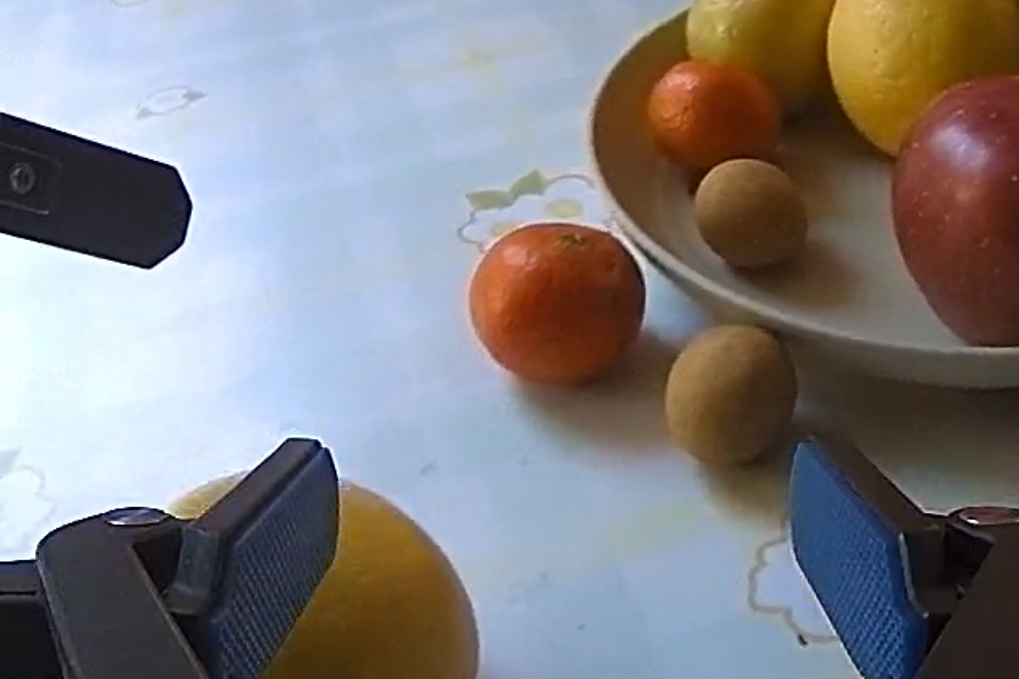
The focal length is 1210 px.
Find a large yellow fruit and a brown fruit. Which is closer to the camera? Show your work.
Large yellow fruit: pixel (388, 639), depth ≈ 16.9 cm
Brown fruit: pixel (730, 393), depth ≈ 23.7 cm
Comparison: 16.9 < 23.7
Answer: large yellow fruit
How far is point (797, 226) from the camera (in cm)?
28.8
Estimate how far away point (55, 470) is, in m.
0.264
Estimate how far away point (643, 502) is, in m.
0.242
